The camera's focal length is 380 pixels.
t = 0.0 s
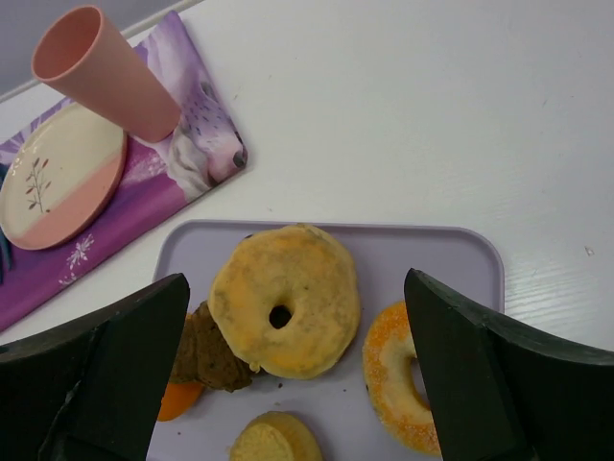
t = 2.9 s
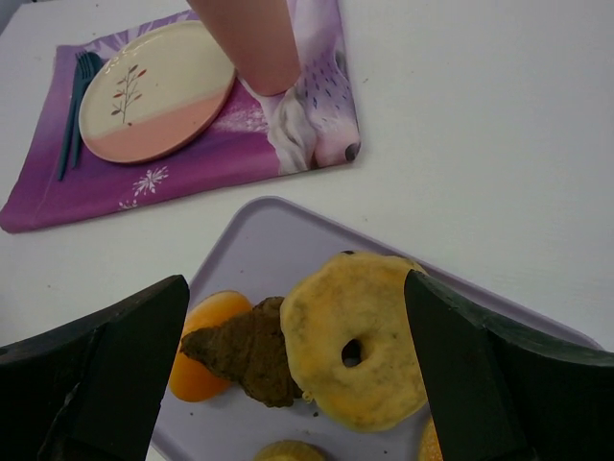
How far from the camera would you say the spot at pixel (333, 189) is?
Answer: about 34 cm
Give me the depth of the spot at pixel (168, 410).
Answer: about 30 cm
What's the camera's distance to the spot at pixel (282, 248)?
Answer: about 33 cm
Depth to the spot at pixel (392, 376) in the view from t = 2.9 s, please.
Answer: about 23 cm
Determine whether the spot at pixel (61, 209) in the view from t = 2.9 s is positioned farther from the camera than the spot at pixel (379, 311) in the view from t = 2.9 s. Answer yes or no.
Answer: yes
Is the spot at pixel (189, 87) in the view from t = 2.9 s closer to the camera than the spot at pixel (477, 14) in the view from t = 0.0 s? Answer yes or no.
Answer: no
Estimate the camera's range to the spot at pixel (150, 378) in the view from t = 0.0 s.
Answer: about 12 cm
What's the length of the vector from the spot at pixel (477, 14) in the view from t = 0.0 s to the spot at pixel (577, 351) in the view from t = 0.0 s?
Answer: about 38 cm
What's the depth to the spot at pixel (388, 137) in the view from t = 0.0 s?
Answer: about 34 cm
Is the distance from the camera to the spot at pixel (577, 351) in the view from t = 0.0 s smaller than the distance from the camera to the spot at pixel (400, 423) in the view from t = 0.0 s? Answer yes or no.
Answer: yes
